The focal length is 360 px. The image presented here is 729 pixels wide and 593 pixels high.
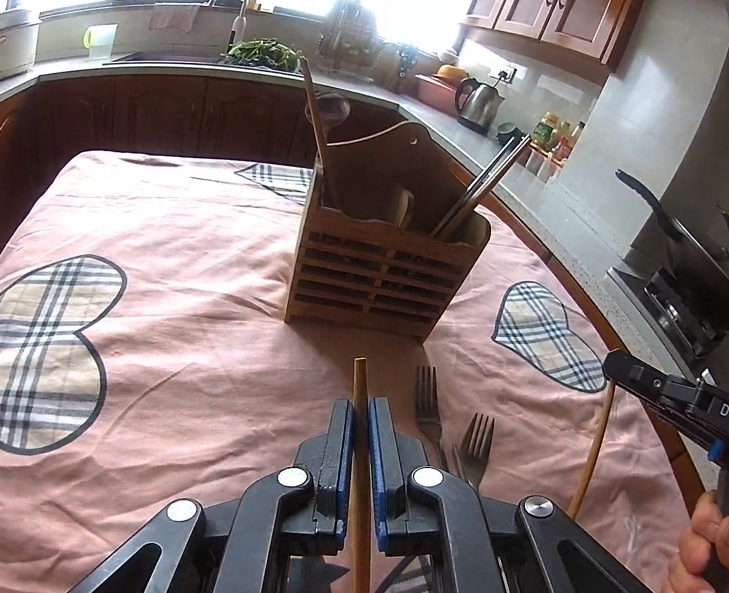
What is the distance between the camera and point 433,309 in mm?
327

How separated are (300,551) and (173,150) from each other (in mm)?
1402

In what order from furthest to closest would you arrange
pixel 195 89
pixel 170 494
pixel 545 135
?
pixel 545 135
pixel 195 89
pixel 170 494

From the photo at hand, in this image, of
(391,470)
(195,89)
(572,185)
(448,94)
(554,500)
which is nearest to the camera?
(391,470)

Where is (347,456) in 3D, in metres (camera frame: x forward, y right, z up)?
(0.089, -0.004, -0.042)

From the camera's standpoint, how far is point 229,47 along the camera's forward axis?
4.006 feet

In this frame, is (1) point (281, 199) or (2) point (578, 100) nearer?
(1) point (281, 199)

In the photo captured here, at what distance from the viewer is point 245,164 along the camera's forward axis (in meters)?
0.526

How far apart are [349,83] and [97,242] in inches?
51.30

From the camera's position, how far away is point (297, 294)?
0.299 meters

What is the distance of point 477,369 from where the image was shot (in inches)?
13.81

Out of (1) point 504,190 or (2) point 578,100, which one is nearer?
(1) point 504,190

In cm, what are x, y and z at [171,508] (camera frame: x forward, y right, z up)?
(6.1, -4.3, -4.6)

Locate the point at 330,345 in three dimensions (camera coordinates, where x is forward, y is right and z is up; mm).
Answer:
(310, -29, -43)

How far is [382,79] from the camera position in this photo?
1.504 meters

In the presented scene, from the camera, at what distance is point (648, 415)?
15.61 inches

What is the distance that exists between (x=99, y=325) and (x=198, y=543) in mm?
254

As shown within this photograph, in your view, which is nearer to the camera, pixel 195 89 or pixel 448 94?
pixel 195 89

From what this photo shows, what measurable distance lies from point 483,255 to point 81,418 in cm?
55.0

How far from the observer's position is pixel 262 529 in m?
0.058

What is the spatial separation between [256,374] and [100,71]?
1300 millimetres

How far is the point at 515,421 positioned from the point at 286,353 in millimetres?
222

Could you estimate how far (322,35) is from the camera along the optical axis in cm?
127.7
